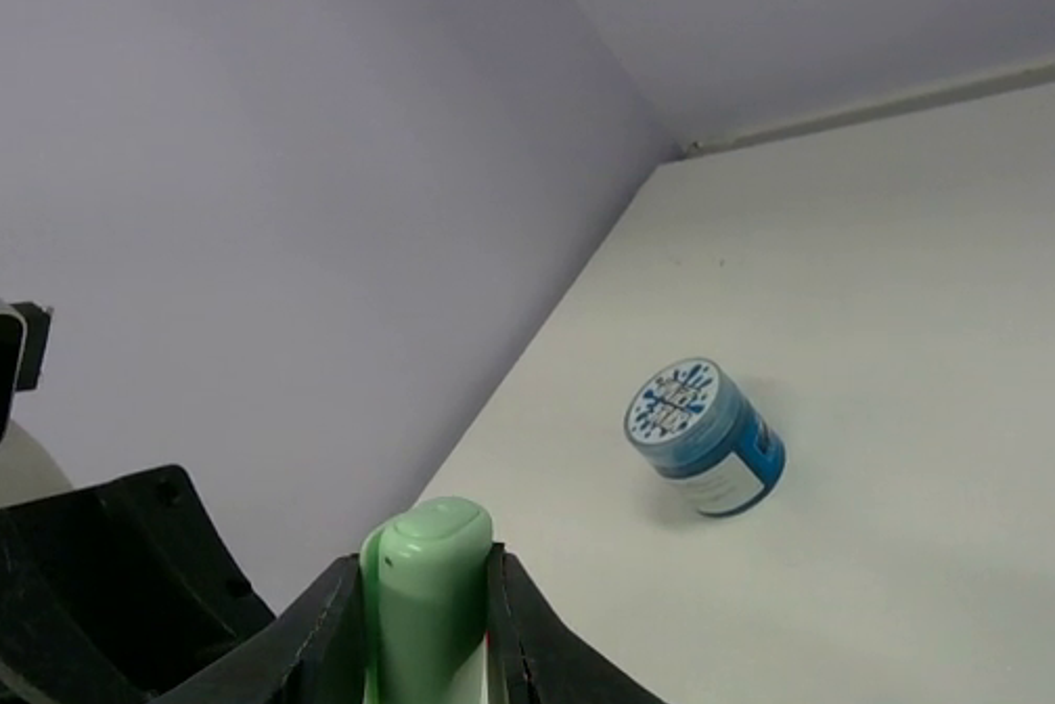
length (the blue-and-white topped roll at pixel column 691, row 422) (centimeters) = 9.1
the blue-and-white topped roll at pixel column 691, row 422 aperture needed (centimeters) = 5.9
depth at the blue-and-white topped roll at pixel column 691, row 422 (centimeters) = 43.3
